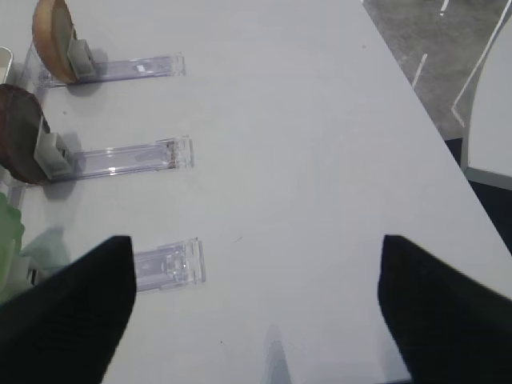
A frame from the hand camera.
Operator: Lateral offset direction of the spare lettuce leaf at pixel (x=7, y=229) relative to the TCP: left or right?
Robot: left
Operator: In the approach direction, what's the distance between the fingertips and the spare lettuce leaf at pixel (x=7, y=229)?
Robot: 16.1 centimetres
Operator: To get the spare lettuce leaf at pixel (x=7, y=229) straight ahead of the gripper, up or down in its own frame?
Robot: down
